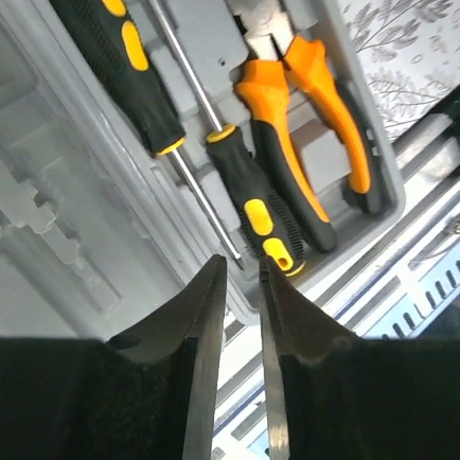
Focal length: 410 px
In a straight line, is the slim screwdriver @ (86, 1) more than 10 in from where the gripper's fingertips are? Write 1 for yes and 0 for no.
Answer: 0
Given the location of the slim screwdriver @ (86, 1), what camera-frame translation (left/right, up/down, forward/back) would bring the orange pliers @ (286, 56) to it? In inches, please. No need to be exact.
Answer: left by 3, up by 0, back by 2
